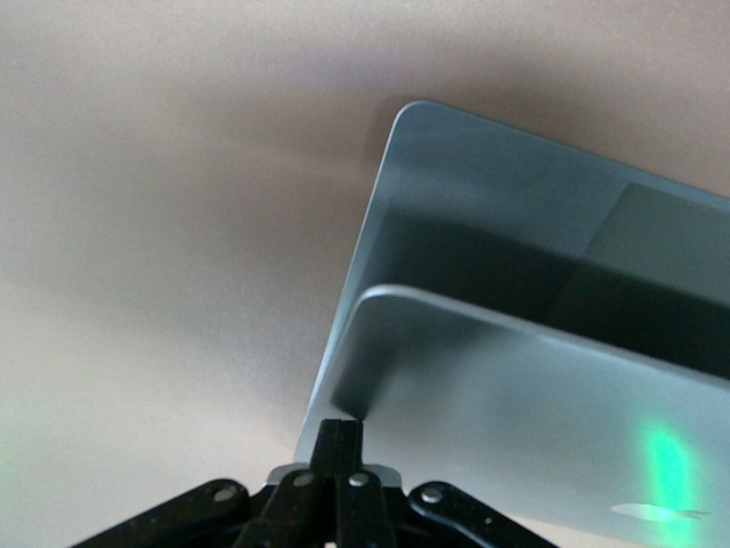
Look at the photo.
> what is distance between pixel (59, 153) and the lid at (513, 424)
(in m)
About 0.207 metres apart.
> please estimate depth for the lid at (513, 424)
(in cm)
Estimated at 17.7 centimetres.
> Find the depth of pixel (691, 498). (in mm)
Maybe 207 millimetres.
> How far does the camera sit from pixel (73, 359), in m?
The depth is 0.232 metres.
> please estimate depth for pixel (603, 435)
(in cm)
The depth is 17.8 centimetres.
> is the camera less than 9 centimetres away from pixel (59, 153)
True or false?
false
